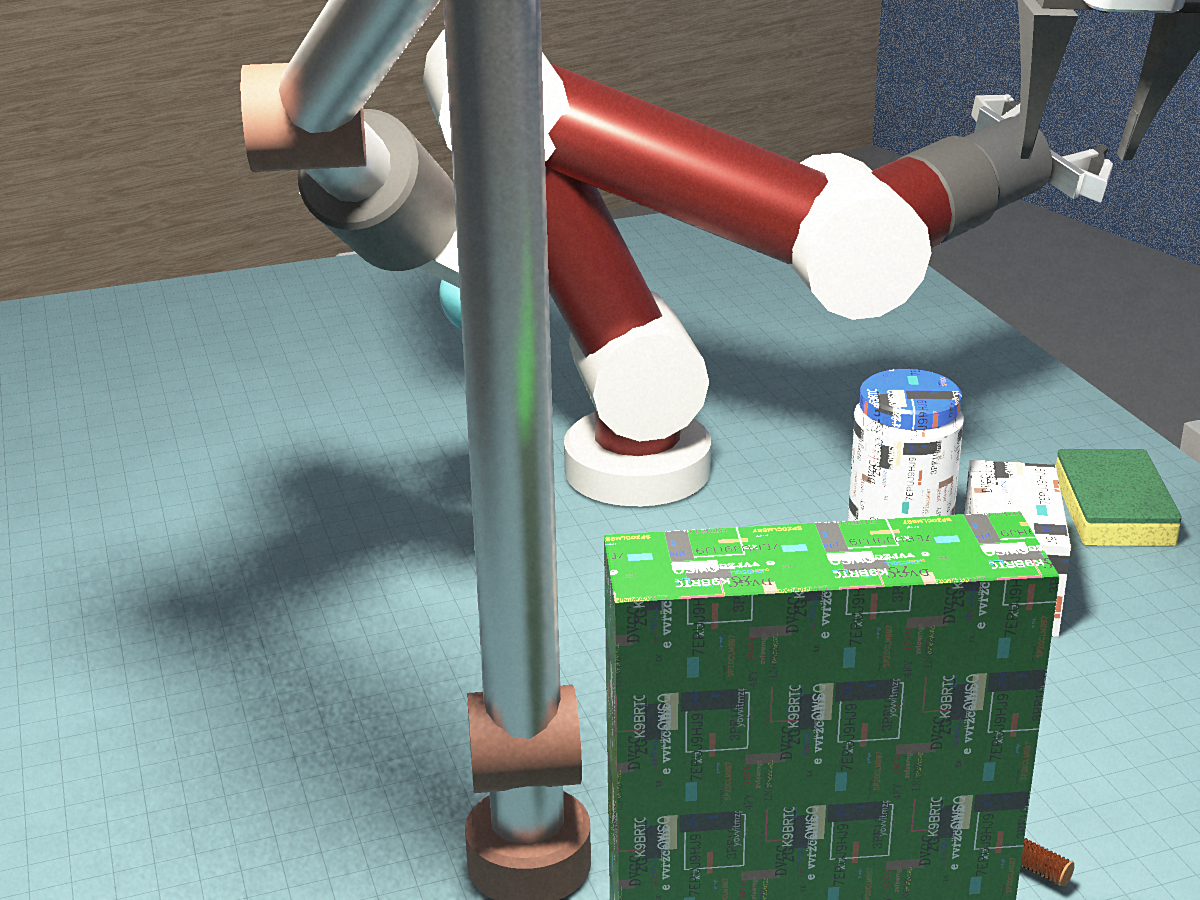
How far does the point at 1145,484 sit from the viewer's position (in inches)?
50.52

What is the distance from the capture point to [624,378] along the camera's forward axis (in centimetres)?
126.6

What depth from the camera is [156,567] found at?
124.9cm

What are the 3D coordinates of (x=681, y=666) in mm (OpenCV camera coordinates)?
(36, 96, 747)

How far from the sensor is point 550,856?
919 millimetres

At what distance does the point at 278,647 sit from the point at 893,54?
13.067ft

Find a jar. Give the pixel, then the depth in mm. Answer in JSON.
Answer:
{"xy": [905, 446], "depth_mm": 1146}

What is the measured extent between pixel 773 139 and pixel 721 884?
409.8cm

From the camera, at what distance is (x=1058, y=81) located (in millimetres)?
4314

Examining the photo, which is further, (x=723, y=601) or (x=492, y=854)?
(x=492, y=854)

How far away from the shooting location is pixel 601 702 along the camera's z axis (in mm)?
1096

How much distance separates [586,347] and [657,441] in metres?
0.096

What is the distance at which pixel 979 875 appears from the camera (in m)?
0.821

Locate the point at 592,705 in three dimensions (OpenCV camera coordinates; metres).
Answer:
(-0.005, 0.165, 1.093)

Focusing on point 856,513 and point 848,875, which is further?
point 856,513

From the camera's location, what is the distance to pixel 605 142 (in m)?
1.163

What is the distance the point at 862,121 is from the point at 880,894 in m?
4.297

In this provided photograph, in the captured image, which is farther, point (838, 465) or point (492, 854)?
point (838, 465)
